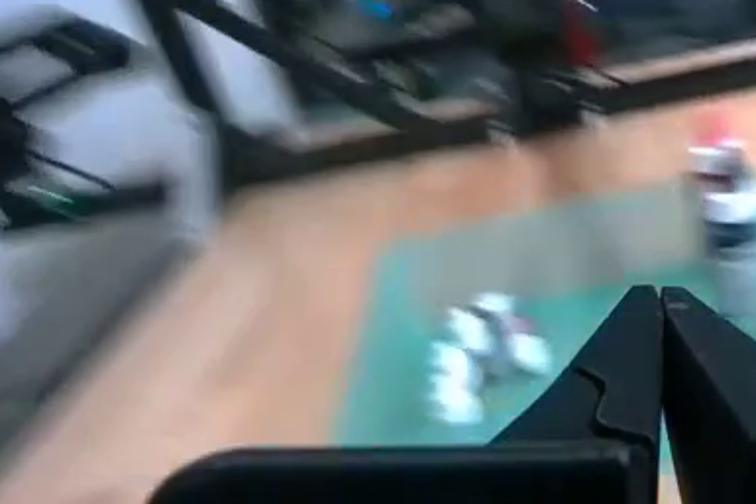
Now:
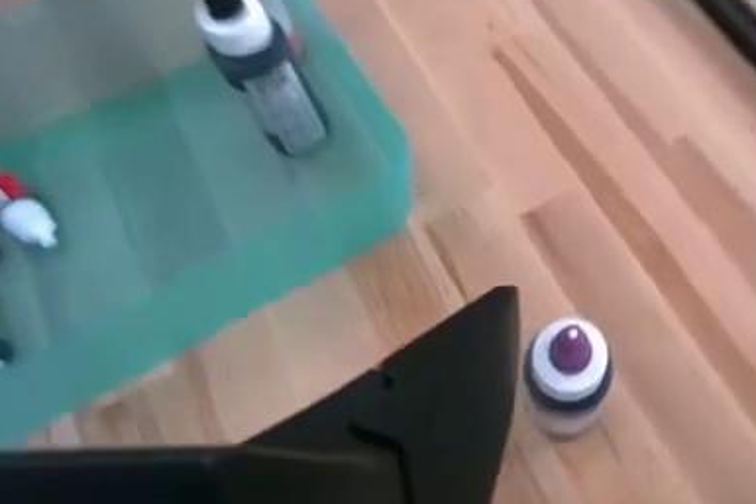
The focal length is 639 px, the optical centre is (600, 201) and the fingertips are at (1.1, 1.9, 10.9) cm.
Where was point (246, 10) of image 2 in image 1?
[745, 190]
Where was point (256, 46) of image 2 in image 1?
[748, 217]
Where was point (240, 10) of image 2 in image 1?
[741, 190]
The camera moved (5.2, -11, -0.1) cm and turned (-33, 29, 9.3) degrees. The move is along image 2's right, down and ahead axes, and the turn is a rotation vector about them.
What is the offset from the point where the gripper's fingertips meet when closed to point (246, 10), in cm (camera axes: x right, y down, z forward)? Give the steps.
Same point in image 1: (745, 190)
Lens distortion: small
With the camera's turn undone = (745, 190) rotated by (33, -29, -9.3) degrees = (359, -243)
Parallax in y = -243 - 10 = -253 px
Pixels from centre = -243 - 201 = -444 px
Depth = (focal length × move down - pixels from centre × move ahead) / parallax = (639 × (-11) - (-444) × (-0.1)) / (-253) = (-7029 - 44.4) / (-253) = -7073.4 / (-253) = 28.0 cm
Right of the camera ≈ -15.8 cm
Down from the camera ≈ -8.5 cm
Offset = (right, down, depth) - fingertips = (-15.8, -8.5, 28.0) - (1.1, 1.9, 10.9) = (-16.9, -10.4, 17.1) cm
Between the fingers? no
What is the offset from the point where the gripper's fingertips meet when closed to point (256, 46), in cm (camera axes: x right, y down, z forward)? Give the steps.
Same point in image 1: (748, 217)
Lens distortion: small
With the camera's turn undone = (748, 217) rotated by (33, -29, -9.3) degrees = (369, -203)
Parallax in y = -203 - 46 = -249 px
Pixels from centre = -203 - 201 = -404 px
Depth = (focal length × move down - pixels from centre × move ahead) / parallax = (639 × (-11) - (-404) × (-0.1)) / (-249) = (-7029 - 40.4) / (-249) = -7069.4 / (-249) = 28.4 cm
Right of the camera ≈ -15.5 cm
Down from the camera ≈ -7.0 cm
Offset = (right, down, depth) - fingertips = (-15.5, -7.0, 28.4) - (1.1, 1.9, 10.9) = (-16.6, -8.9, 17.5) cm
Between the fingers? no
